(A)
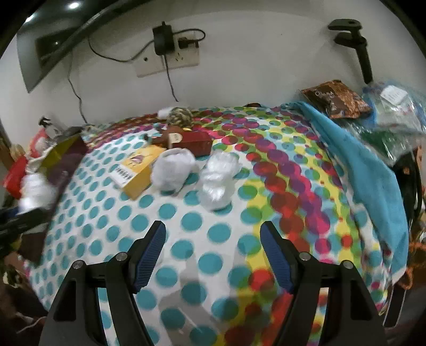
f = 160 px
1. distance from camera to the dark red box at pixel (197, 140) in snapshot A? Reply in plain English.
Judging by eye, the dark red box at pixel (197, 140) in snapshot A is 22.8 cm from the camera.
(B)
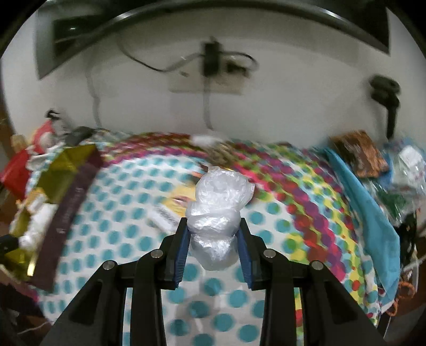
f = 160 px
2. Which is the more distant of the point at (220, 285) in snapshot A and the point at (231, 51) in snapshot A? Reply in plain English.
Of the point at (220, 285) in snapshot A and the point at (231, 51) in snapshot A, the more distant from the viewpoint is the point at (231, 51) in snapshot A.
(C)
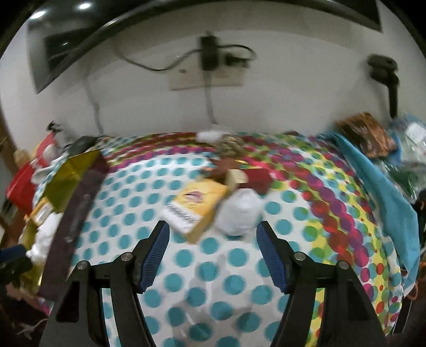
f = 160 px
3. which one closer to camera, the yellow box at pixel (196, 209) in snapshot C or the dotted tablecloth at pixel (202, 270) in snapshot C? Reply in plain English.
Between the yellow box at pixel (196, 209) in snapshot C and the dotted tablecloth at pixel (202, 270) in snapshot C, the lens is nearest to the dotted tablecloth.
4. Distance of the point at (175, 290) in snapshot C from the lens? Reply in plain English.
The depth of the point at (175, 290) in snapshot C is 15.1 cm.
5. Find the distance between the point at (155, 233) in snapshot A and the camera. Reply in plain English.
The point at (155, 233) in snapshot A has a depth from the camera of 9.5 cm.
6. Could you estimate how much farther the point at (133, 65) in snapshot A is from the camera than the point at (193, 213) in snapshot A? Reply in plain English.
From the camera, the point at (133, 65) in snapshot A is more distant than the point at (193, 213) in snapshot A by 11.8 cm.
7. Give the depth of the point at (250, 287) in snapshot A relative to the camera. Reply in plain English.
From where the picture was taken, the point at (250, 287) in snapshot A is about 12.2 cm away.
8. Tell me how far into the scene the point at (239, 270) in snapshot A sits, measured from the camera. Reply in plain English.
The point at (239, 270) in snapshot A appears at a camera distance of 13.5 cm.
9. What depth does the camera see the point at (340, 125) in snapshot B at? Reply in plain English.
The scene depth at the point at (340, 125) in snapshot B is 29.2 cm.
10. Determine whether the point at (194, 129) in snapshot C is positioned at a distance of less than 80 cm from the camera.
yep
